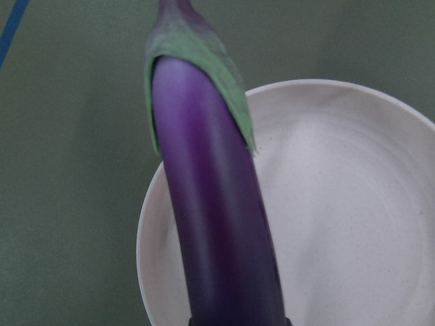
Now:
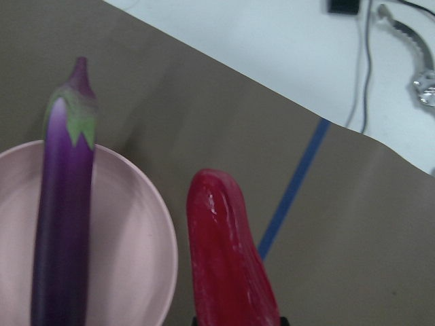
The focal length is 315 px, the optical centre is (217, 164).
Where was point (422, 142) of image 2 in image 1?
out of view
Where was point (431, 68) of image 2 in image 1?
out of view
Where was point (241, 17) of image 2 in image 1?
out of view
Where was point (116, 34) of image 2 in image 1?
out of view
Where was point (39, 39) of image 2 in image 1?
out of view
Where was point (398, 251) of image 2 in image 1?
out of view
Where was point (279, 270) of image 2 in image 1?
out of view
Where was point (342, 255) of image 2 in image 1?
out of view
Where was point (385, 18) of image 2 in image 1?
out of view
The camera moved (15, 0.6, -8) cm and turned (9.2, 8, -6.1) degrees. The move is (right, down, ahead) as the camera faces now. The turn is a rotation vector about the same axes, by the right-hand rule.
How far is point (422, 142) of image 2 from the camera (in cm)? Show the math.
Same point in image 1: out of view, so can't triangulate
Estimated depth ~ 39.7 cm
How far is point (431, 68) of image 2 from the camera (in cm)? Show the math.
Same point in image 1: out of view, so can't triangulate
Estimated depth ~ 41.3 cm
